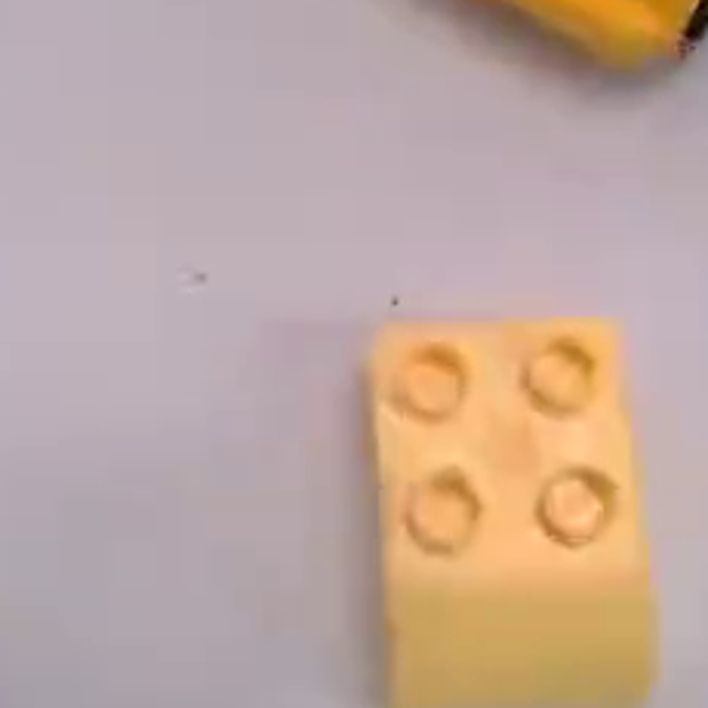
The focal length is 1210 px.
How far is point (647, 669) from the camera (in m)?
0.146
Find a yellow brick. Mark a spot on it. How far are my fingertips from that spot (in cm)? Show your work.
Where the fingertips would meet: at (337, 641), depth ≈ 9.5 cm
Yellow brick: at (512, 546), depth ≈ 14.4 cm
Ahead = object depth − fingertip depth = 14.4 − 9.5 = 4.9 cm
Right of the fingertips ≈ 2.1 cm
Down from the fingertips ≈ 0.6 cm
Total distance = √(ahead² + right² + down²) = √(4.9² + 2.1² + 0.6²) = 5.4 cm
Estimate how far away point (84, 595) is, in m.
0.162
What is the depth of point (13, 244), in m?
0.181
